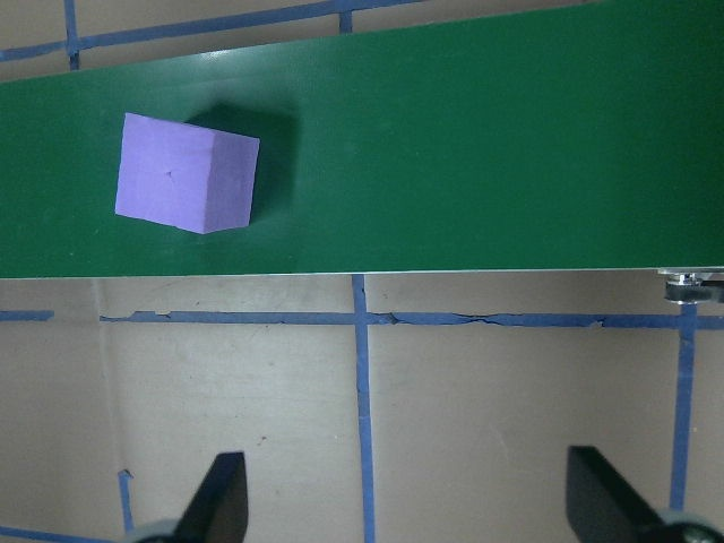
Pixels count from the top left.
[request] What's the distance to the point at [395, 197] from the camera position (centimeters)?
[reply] 33.3 cm
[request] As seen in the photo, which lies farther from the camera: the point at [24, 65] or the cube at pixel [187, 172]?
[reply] The point at [24, 65]
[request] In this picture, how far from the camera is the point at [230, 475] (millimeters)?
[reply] 131 mm
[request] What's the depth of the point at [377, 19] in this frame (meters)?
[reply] 0.386 m
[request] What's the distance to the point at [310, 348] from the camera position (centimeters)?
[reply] 44.4 cm
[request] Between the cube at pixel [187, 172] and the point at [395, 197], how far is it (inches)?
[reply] 5.0 in
